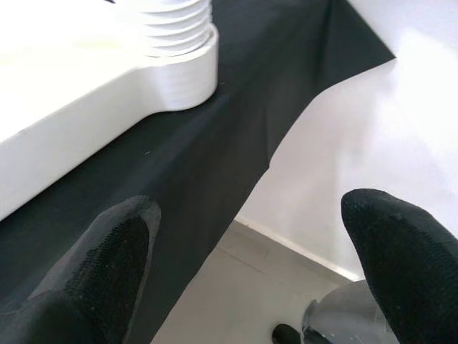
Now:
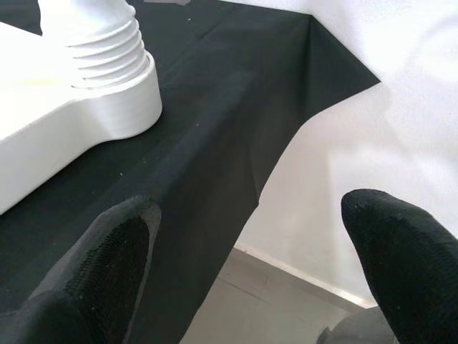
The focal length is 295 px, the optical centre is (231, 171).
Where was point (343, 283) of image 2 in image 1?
[340, 259]
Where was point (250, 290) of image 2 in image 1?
[250, 262]
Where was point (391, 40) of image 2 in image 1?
[410, 14]
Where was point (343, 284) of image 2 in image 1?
[339, 261]
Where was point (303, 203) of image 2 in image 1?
[308, 180]
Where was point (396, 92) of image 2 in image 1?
[409, 69]
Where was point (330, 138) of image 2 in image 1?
[340, 115]
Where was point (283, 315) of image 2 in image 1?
[280, 287]
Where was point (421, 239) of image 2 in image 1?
on the gripper
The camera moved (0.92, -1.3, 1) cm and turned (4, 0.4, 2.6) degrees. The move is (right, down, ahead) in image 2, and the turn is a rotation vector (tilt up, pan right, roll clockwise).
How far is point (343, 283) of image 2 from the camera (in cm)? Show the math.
Same point in image 1: (340, 259)
Lens distortion: small
Corrected for the turn = (340, 259) rotated by (-4, -0.4, -2.6) degrees = (345, 277)
Parallax in y = 277 - 283 = -6 px, too small to triangulate
Depth ≈ 76.7 cm
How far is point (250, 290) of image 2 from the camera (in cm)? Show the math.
Same point in image 1: (250, 262)
Lens distortion: small
Corrected for the turn = (250, 262) rotated by (-4, -0.4, -2.6) degrees = (253, 284)
Parallax in y = 284 - 290 = -6 px, too small to triangulate
Depth ≈ 84.6 cm
